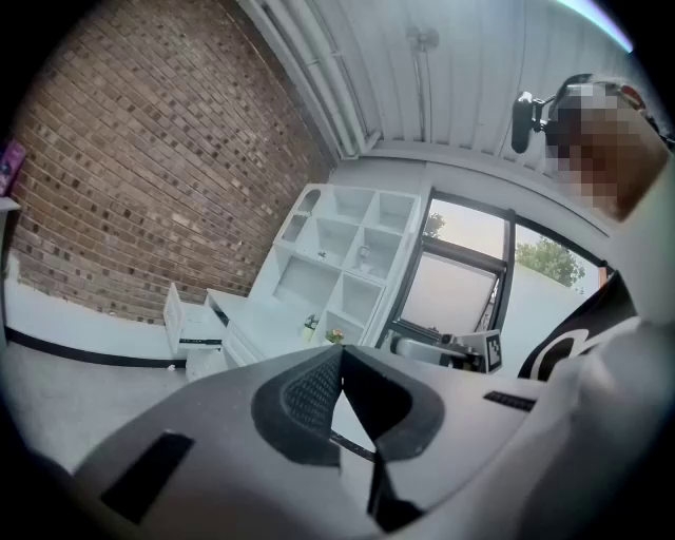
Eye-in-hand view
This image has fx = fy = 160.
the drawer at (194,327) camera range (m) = 0.68
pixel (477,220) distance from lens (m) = 1.25
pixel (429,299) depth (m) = 1.33
